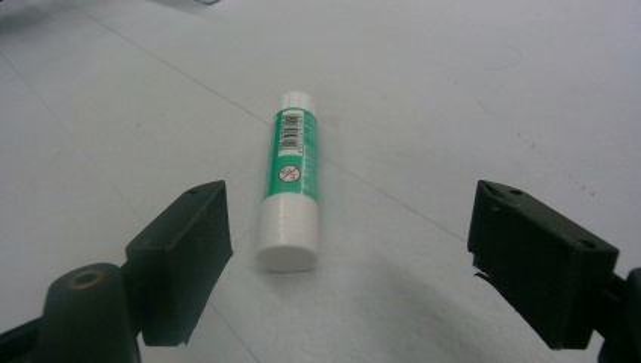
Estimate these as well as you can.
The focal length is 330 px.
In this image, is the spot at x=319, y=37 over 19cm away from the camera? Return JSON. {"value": true}
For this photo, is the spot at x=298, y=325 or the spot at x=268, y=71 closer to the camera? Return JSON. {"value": "spot at x=298, y=325"}
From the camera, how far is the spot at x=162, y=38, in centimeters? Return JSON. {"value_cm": 31.0}
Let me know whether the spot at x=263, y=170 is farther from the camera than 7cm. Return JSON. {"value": true}
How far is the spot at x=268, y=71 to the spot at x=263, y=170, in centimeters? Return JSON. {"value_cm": 9.7}
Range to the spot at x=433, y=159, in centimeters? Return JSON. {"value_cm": 17.4}
